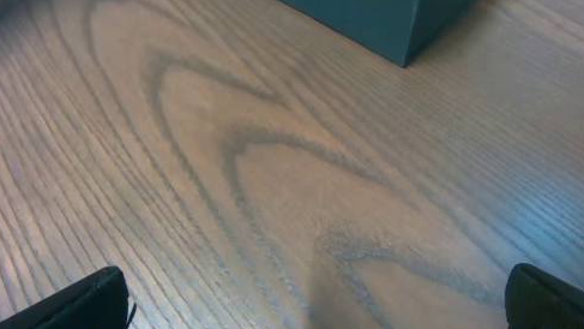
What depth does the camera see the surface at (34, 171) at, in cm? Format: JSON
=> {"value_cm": 24.6}
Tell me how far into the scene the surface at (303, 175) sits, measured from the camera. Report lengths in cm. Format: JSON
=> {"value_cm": 23.0}
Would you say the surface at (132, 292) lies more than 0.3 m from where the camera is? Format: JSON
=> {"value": false}
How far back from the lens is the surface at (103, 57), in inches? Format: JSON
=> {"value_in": 11.7}
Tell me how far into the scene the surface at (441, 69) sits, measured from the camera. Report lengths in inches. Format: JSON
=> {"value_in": 10.5}
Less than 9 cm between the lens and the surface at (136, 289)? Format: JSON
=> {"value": false}
